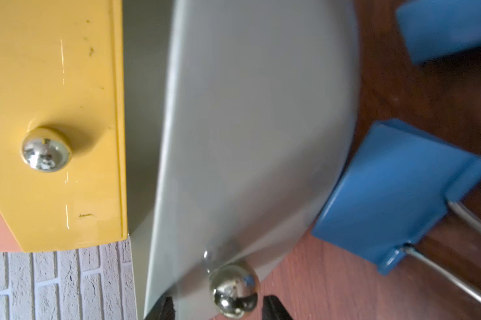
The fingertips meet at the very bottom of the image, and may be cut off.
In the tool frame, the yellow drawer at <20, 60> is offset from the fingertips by 3.4 in left, 3.6 in up and 1.7 in forward.
